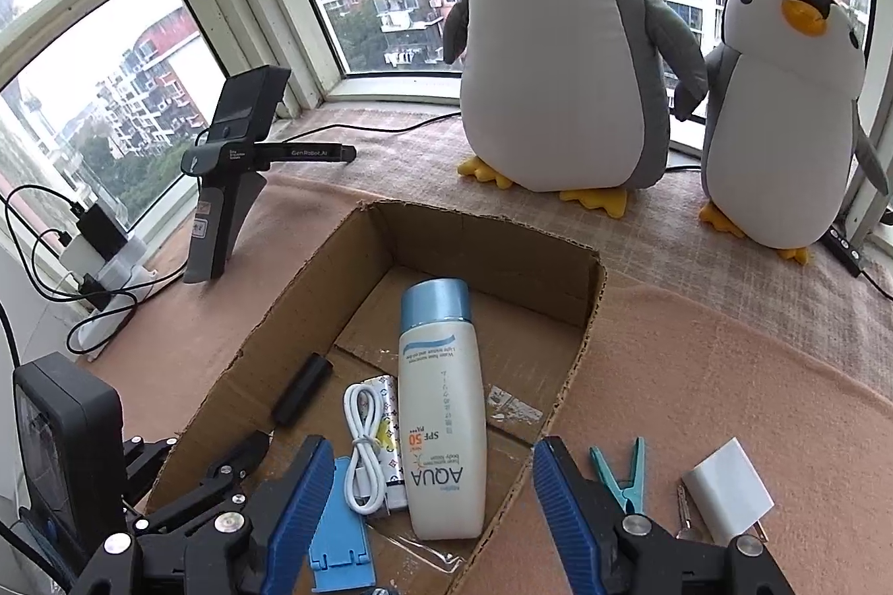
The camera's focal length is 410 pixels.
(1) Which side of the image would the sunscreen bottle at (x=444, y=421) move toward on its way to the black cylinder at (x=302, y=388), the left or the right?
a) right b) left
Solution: b
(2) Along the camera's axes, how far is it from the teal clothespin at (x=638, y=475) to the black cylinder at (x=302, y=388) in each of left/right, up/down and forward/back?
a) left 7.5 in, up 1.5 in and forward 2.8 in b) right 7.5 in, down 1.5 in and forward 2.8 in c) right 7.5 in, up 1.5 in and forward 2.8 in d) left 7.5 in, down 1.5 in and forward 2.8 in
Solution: a
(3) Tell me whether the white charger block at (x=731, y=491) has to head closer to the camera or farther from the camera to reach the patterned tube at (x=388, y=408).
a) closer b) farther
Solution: b
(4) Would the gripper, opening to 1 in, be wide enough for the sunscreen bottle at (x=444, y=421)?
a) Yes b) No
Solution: b
